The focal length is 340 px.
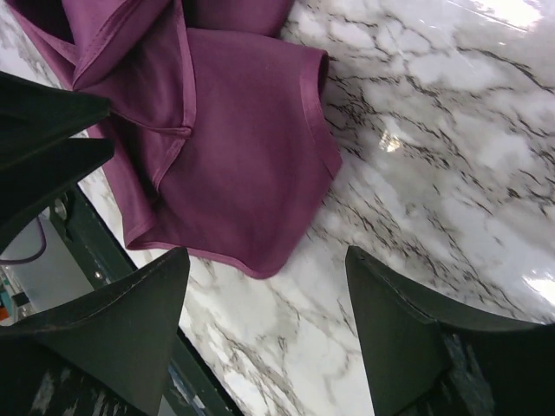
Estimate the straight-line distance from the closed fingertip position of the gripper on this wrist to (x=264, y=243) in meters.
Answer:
0.071

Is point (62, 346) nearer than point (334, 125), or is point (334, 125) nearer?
point (62, 346)

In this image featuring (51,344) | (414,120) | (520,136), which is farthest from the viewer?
(414,120)

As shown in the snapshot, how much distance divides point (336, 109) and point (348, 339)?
142 mm

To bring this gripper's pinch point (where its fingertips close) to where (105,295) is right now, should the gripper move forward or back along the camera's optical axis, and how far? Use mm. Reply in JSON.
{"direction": "back", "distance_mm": 56}

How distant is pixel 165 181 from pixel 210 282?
9.5cm

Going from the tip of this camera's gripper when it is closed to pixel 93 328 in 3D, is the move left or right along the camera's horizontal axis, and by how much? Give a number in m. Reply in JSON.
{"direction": "left", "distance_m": 0.036}

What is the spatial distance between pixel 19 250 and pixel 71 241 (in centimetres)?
31.5

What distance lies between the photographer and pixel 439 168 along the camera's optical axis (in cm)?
15.3

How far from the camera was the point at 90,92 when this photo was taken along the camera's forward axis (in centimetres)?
22.3

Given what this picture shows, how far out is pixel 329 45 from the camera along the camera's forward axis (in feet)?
0.547

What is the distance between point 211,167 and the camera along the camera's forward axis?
22.4 centimetres

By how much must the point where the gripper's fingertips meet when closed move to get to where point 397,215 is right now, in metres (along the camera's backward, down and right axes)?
(-0.023, -0.017, 0.066)

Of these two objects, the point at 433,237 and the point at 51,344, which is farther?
the point at 433,237

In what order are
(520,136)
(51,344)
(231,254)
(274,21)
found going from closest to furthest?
(51,344) < (520,136) < (274,21) < (231,254)

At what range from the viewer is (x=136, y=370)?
0.318 ft

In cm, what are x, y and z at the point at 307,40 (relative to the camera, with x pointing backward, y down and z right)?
(-17.3, -8.7, 1.4)

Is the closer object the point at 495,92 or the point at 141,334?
the point at 141,334

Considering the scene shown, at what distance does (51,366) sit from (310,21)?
6.79 inches

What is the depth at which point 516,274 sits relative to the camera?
14.6 centimetres

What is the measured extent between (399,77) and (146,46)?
0.155 meters

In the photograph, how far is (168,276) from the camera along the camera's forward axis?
124 mm

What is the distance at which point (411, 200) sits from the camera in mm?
165

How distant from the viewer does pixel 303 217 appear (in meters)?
0.190

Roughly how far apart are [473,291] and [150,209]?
232mm

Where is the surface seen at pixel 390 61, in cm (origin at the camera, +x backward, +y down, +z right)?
(-15.2, -6.7, 5.0)

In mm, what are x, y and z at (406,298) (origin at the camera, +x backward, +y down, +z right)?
(-88, 23, 33)
